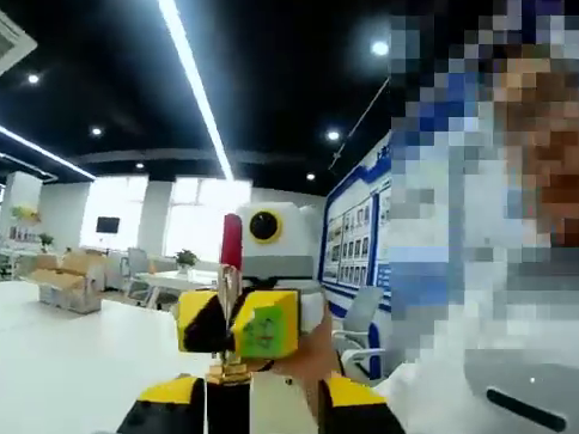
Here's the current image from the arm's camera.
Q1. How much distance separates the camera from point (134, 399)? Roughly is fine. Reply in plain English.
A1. In this image, the depth of point (134, 399) is roughly 25 centimetres.

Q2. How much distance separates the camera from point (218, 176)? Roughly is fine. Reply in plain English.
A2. In this image, the depth of point (218, 176) is roughly 530 centimetres.

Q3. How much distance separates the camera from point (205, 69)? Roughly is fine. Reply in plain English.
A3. In this image, the depth of point (205, 69) is roughly 245 centimetres.

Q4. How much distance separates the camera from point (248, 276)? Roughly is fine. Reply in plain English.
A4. In this image, the depth of point (248, 276) is roughly 22 centimetres.

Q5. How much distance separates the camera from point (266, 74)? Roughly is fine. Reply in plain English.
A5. In this image, the depth of point (266, 74) is roughly 259 centimetres.

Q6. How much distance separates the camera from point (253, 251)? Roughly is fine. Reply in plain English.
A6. In this image, the depth of point (253, 251) is roughly 23 centimetres.

